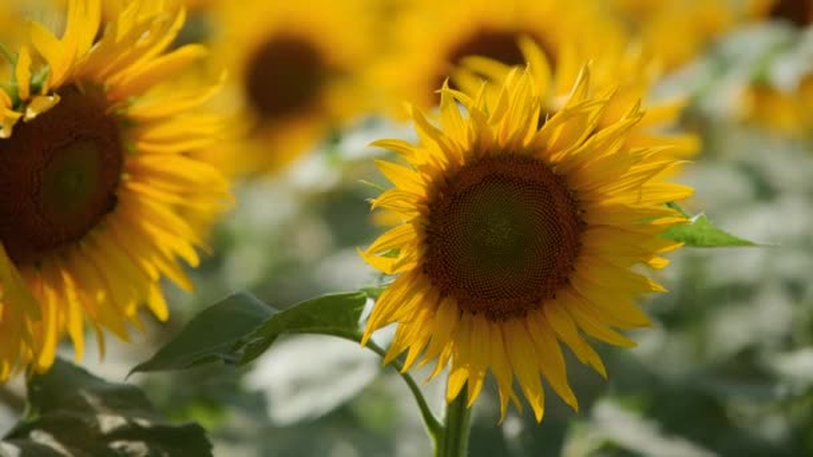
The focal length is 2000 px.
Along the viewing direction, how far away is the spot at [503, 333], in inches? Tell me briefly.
It's 45.4in away.
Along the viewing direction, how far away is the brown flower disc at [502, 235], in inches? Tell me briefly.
It's 45.7in away.
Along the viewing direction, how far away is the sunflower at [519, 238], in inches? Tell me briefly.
It's 46.2in away.
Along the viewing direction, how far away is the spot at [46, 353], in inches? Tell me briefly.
It's 48.5in away.
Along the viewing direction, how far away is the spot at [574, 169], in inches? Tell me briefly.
It's 45.4in away.
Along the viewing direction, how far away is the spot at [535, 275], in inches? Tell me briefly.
It's 46.0in away.
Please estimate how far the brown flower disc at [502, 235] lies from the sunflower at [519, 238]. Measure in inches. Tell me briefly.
I get 0.6in.
